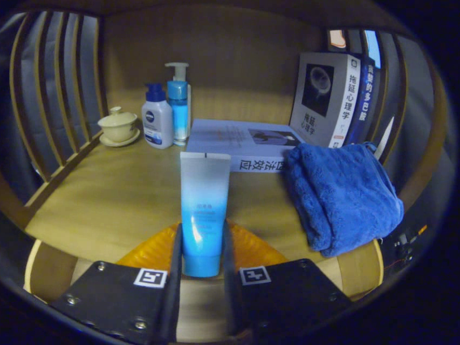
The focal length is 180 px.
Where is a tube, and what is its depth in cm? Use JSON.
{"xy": [204, 210], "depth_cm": 12.4}
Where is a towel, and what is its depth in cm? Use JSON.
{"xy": [342, 199], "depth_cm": 13.9}
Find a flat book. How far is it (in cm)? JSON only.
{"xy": [239, 142], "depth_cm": 29.8}
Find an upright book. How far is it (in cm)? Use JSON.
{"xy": [325, 99], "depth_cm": 23.8}
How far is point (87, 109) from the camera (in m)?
0.30
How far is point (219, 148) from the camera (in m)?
0.28
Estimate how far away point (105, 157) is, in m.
0.30
